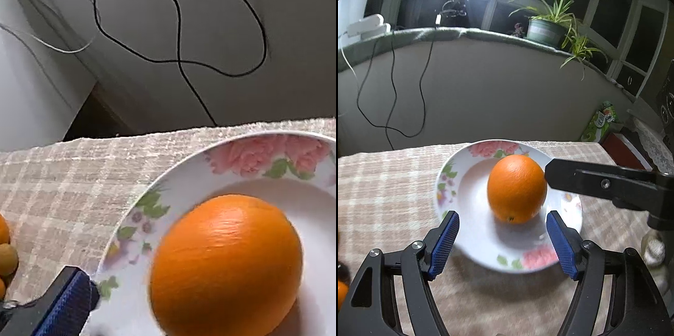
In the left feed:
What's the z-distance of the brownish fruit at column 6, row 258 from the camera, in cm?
It's 29.7 cm away.

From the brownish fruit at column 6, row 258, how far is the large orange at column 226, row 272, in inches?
That's roughly 10.1 in.

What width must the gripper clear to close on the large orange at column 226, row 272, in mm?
Around 73 mm across.

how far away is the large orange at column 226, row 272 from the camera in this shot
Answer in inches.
Roughly 5.6 in from the viewpoint.

